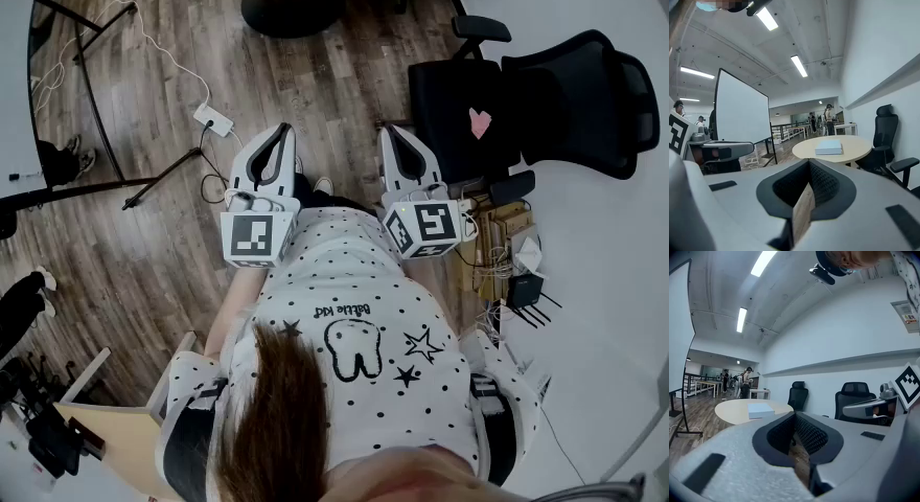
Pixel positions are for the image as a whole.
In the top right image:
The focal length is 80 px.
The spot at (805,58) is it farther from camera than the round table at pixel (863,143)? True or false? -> true
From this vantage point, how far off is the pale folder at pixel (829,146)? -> About 0.69 m from the camera.
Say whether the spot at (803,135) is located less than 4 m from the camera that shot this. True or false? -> false
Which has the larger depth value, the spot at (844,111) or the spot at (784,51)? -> The spot at (844,111), it's more distant.
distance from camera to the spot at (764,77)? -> Around 3.96 m.
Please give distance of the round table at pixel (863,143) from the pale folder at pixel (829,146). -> Roughly 0.43 m.
